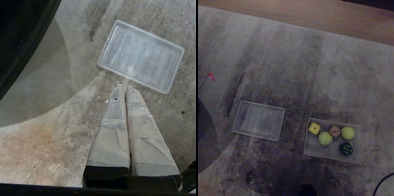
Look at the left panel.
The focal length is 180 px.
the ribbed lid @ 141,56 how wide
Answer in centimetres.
18.7 centimetres
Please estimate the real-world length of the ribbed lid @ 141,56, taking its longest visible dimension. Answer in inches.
11.0 inches
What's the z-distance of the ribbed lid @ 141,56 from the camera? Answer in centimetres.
63.4 centimetres
